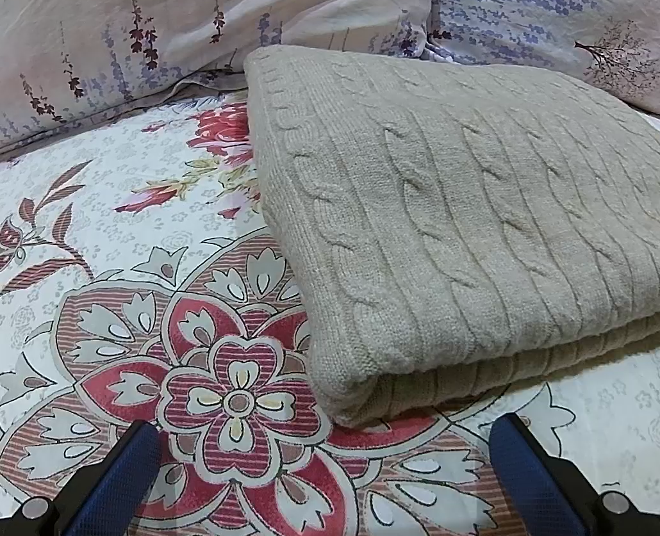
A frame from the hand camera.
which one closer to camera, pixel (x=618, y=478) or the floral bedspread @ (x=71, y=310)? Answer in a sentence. The closer one is pixel (x=618, y=478).
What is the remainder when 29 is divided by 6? Five
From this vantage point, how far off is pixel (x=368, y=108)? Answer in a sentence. I'd say 5.2 inches.
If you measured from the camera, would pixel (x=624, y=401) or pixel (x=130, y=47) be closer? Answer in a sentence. I'd say pixel (x=624, y=401).
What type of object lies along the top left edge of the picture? A pillow
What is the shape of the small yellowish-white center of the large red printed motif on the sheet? Round
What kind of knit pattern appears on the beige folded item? A cable-knit pattern
